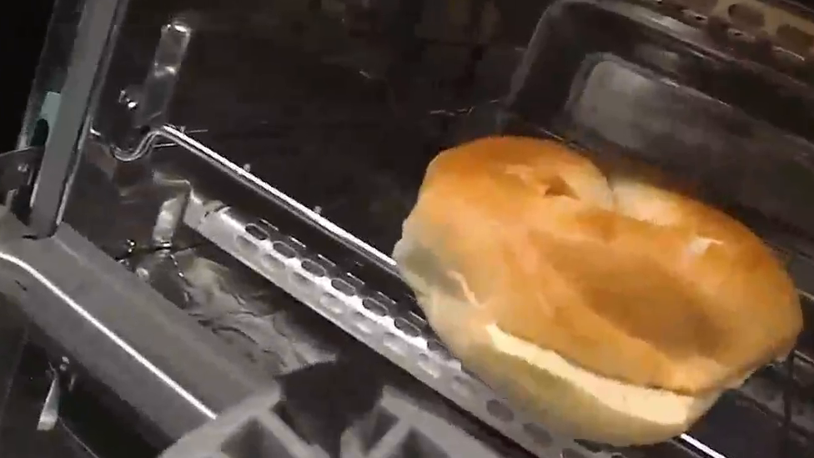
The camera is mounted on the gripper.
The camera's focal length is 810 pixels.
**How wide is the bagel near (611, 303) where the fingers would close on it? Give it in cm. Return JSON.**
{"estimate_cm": 7.9}

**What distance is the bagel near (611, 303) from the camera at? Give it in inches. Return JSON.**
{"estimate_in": 6.2}

